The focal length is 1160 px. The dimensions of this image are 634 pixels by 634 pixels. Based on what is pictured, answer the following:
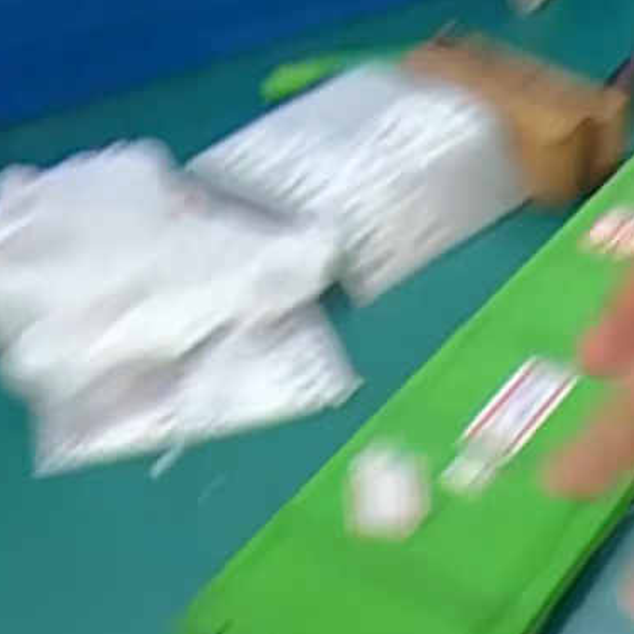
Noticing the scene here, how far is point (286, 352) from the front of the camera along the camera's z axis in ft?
1.13

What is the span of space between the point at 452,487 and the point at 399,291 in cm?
10.4

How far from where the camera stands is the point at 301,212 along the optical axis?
372 millimetres

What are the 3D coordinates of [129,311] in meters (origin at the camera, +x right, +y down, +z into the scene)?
(-0.057, -0.002, 0.355)

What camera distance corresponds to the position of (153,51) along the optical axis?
528 mm

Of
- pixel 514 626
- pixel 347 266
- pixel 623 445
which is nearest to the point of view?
pixel 623 445

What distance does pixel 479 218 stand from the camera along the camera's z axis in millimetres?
394

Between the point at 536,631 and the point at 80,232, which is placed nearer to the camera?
the point at 536,631

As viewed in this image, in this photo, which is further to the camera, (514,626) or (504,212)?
(504,212)

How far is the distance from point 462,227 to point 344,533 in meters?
0.15

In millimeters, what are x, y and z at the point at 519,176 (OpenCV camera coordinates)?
(72, -50, 408)

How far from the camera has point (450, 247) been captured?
0.39 metres

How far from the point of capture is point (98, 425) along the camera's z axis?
323 mm

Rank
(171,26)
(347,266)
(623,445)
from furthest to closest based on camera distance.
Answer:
1. (171,26)
2. (347,266)
3. (623,445)

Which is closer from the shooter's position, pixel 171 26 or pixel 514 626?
pixel 514 626

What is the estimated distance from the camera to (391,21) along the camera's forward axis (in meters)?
0.60

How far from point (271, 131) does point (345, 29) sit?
0.18 metres

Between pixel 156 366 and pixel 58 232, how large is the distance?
0.223ft

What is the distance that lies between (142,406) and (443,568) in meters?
0.11

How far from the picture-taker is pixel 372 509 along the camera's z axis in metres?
0.27

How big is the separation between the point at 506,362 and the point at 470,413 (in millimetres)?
25

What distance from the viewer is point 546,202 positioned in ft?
1.34

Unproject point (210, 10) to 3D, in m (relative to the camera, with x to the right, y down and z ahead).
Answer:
(-0.049, -0.142, 0.535)
